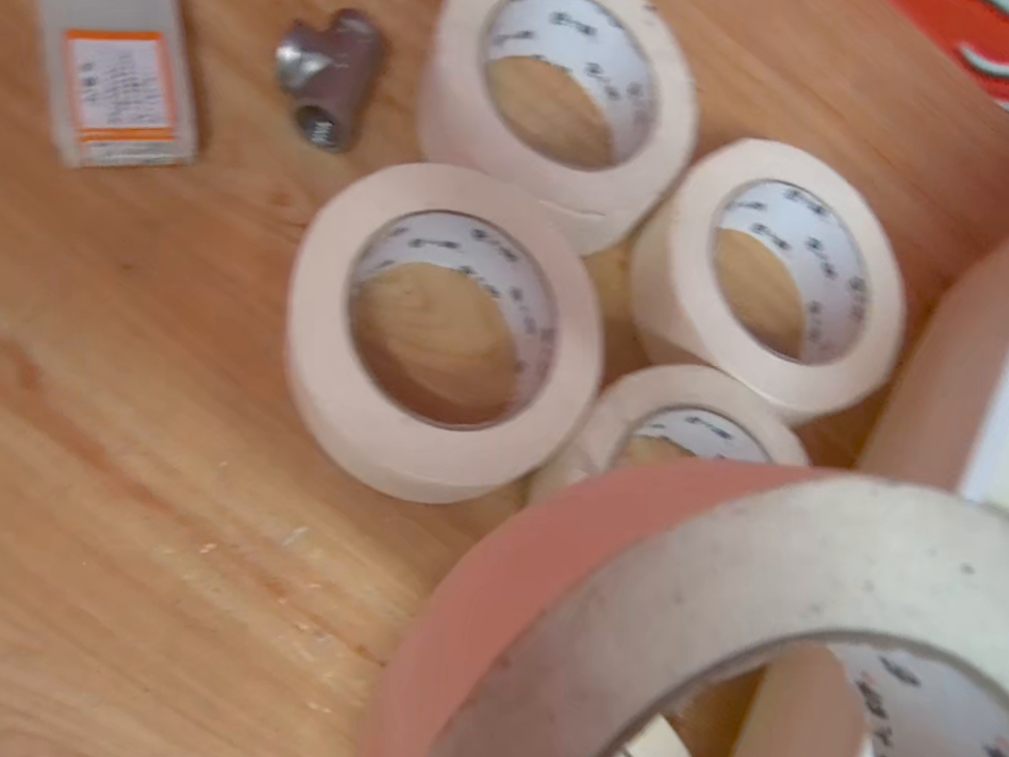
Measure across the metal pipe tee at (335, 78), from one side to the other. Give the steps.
Actual size ≈ 3.9 cm
Edge pixels: (275, 55), (371, 92)
Apparent size = √((371 − 275)² + (92 − 55)²) = 103 px
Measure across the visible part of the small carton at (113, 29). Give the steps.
Actual size ≈ 5.1 cm
Edge pixels: (40, 39), (181, 20)
Apparent size = √((181 − 40)² + (39 − 20)²) = 142 px
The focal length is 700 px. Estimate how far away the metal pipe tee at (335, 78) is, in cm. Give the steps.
Distance from the camera = focal length × actual size ÷ apparent size = 700 × 3.9 ÷ 103 = 26.5 cm
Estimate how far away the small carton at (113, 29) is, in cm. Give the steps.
Distance from the camera = focal length × actual size ÷ apparent size = 700 × 5.1 ÷ 142 = 25.1 cm
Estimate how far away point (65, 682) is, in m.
0.229
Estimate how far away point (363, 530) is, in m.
0.265
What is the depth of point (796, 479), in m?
0.074
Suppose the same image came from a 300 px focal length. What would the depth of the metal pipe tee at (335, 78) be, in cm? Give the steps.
Distance from the camera = focal length × actual size ÷ apparent size = 300 × 3.9 ÷ 103 = 11.4 cm
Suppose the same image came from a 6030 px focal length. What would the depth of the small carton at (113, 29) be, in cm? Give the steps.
Distance from the camera = focal length × actual size ÷ apparent size = 6030 × 5.1 ÷ 142 = 216.6 cm
